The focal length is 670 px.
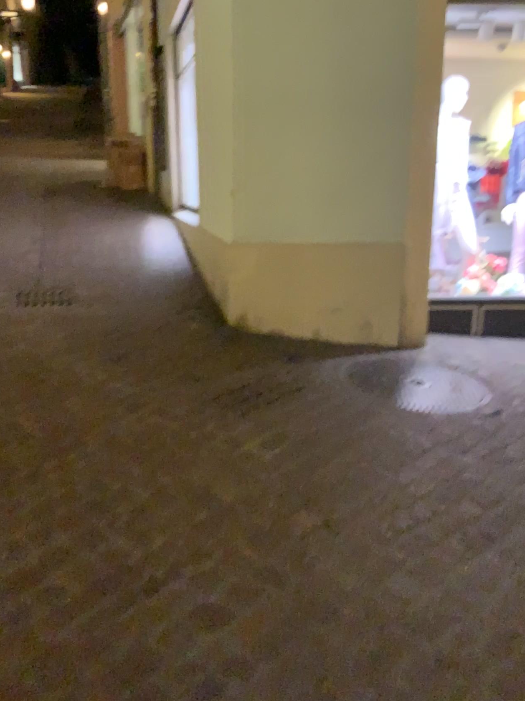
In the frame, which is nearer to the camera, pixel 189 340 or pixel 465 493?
pixel 465 493

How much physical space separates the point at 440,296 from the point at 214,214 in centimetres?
166

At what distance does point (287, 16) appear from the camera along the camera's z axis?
3.67 m

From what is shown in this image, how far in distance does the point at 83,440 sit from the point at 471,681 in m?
1.65

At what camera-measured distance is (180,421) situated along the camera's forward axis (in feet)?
9.44

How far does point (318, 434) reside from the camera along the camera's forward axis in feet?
9.33

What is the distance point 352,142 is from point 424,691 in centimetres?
300

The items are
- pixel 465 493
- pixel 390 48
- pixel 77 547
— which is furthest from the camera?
pixel 390 48

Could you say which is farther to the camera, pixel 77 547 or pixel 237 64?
pixel 237 64

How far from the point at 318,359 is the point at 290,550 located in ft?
5.81

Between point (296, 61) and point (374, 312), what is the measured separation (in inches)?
59.4

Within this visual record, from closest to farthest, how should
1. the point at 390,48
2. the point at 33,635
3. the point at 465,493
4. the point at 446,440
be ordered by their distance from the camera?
the point at 33,635 < the point at 465,493 < the point at 446,440 < the point at 390,48

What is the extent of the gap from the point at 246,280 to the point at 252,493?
186 centimetres

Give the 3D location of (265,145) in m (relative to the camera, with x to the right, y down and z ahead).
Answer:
(0.01, -1.18, 3.84)

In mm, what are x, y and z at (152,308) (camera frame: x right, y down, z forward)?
(-717, -270, 4353)

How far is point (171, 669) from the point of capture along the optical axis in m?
1.63

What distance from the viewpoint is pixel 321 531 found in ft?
7.16

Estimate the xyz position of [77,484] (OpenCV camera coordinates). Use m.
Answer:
(-0.65, 0.47, 2.36)

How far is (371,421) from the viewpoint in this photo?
300 cm

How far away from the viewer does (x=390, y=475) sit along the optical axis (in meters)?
2.55

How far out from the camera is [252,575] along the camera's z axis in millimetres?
1962

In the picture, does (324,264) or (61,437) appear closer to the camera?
(61,437)

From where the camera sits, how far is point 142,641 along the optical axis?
1.70 m
